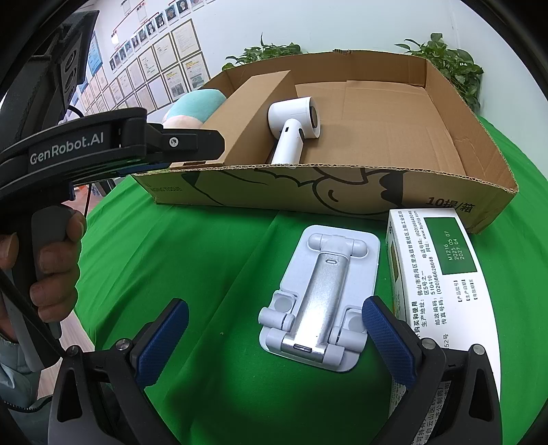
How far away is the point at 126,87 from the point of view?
4.890 ft

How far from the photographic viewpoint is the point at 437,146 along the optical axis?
0.197 meters

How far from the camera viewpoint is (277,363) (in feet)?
0.402

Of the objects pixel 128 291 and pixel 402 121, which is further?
pixel 402 121

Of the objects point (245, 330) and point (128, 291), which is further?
point (128, 291)

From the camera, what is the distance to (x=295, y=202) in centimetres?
19.5

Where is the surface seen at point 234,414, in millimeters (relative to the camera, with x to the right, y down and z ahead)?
(-26, 116, 100)

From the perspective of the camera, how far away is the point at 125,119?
0.052m

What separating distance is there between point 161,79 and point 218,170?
207.6 cm

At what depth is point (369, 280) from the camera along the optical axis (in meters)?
0.131

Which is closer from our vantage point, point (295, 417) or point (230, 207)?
point (295, 417)

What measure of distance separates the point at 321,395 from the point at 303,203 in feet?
0.523

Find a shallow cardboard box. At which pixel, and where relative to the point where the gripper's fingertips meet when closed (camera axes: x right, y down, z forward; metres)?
(342, 191), offset (0.053, -0.073, 0.031)

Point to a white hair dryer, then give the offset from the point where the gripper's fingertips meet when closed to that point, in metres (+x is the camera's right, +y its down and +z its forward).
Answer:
[294,126], offset (0.023, -0.167, 0.095)

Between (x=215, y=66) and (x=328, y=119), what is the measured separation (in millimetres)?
1465

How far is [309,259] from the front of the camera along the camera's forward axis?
15.9 cm

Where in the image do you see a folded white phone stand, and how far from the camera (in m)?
[318,297], 0.126 m

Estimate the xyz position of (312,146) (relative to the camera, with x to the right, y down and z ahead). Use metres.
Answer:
(0.050, -0.119, 0.255)

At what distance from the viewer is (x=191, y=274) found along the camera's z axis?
7.53 inches

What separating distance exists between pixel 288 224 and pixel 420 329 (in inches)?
5.85
